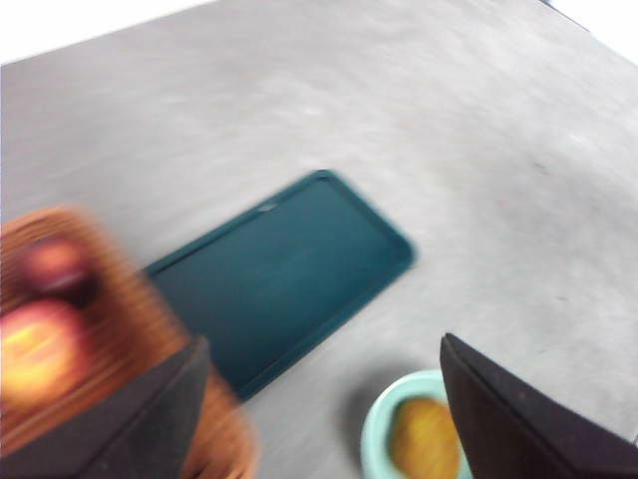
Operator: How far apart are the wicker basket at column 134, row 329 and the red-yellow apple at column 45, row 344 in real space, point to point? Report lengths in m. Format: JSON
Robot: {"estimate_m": 0.075}
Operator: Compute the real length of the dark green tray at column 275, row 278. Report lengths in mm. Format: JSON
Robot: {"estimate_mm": 236}
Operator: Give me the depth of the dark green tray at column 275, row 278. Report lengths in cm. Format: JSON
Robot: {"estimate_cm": 46.4}
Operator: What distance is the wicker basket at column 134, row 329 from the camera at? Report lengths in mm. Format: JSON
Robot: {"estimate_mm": 391}
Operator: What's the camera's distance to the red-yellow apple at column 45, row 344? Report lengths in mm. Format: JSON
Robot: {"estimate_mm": 326}
